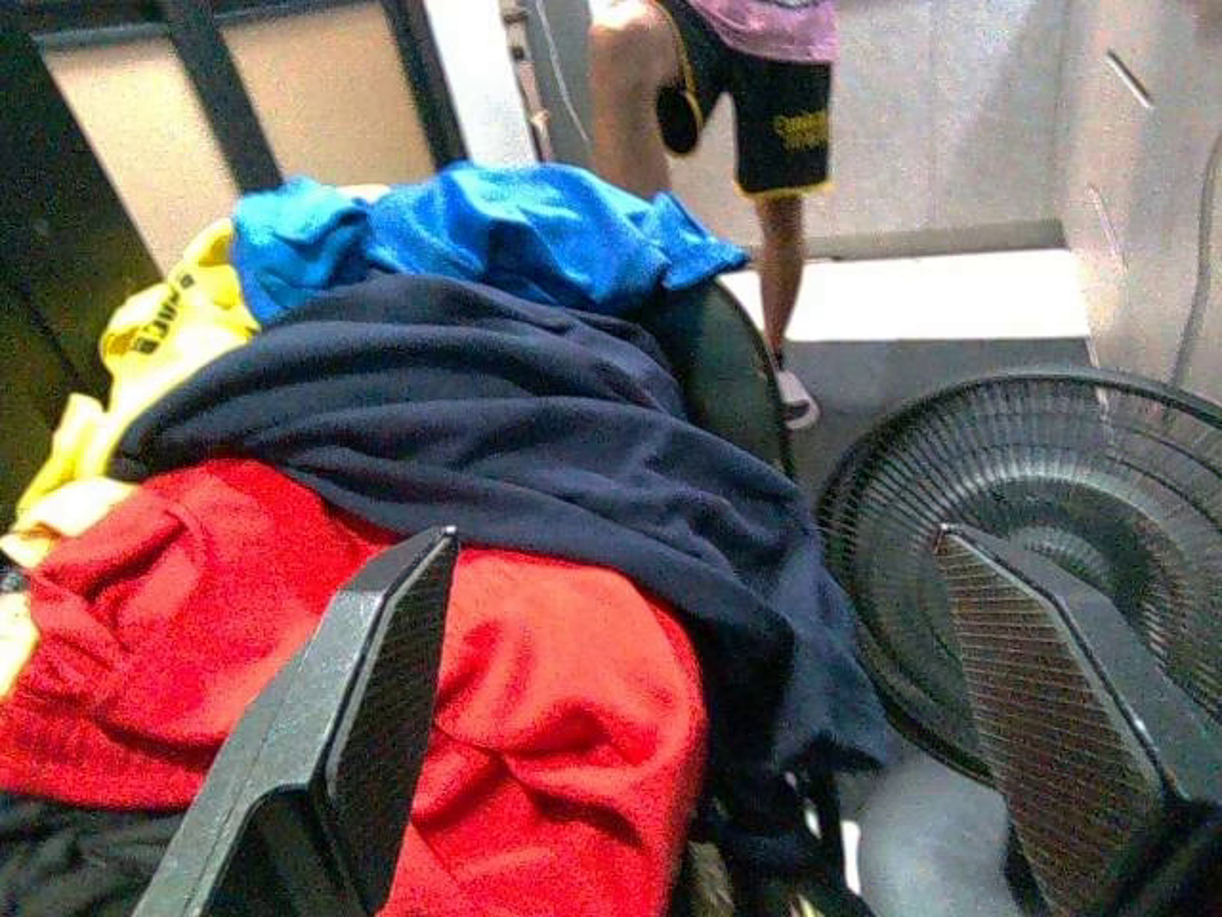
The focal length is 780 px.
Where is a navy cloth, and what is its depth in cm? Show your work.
Location: (545, 234)
Edge pixels: (231, 248), (708, 233)
Size in the image = sqrt((708 - 231)^2 + (248 - 233)^2) = 477 px
True size ≈ 30.7 cm
Depth = focal length * true size / size in the image = 780 * 30.7 / 477 = 50.2 cm
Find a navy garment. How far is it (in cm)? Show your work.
Location: (422, 400)
Edge pixels: (253, 340), (852, 641)
Size in the image = sqrt((852 - 253)^2 + (641 - 340)^2) = 670 px
True size ≈ 31.8 cm
Depth = focal length * true size / size in the image = 780 * 31.8 / 670 = 37.0 cm
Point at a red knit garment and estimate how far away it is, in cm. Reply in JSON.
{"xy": [558, 791], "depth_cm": 24.4}
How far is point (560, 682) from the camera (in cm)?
25.9
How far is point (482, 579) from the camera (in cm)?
30.3
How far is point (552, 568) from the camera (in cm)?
30.5
